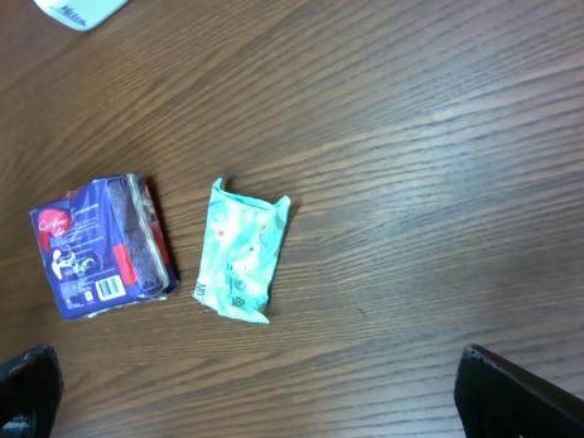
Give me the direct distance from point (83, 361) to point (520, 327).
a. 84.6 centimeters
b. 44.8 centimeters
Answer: b. 44.8 centimeters
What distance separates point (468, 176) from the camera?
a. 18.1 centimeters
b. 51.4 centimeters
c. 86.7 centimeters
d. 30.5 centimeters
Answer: d. 30.5 centimeters
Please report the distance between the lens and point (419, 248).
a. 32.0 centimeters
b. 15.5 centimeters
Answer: a. 32.0 centimeters
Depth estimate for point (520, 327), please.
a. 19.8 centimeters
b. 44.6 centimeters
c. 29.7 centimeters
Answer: c. 29.7 centimeters
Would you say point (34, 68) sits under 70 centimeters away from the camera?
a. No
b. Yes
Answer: b. Yes
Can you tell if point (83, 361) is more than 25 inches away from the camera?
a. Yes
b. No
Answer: b. No
